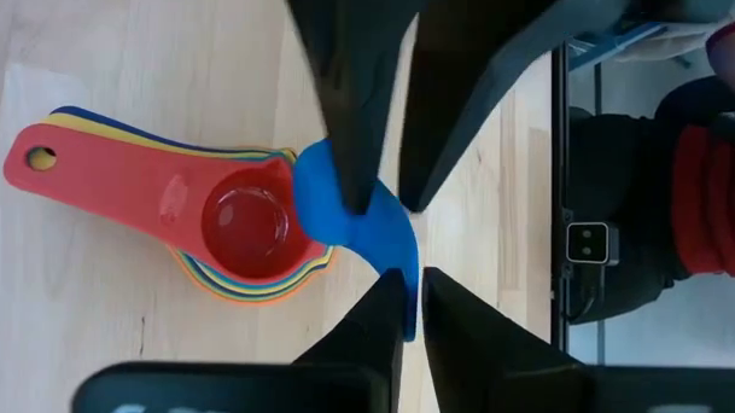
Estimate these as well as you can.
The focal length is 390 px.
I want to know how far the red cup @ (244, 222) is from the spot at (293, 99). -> 4.5 in.
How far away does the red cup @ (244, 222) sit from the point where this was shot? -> 8.2 in.
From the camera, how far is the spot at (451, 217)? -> 14.1 in.
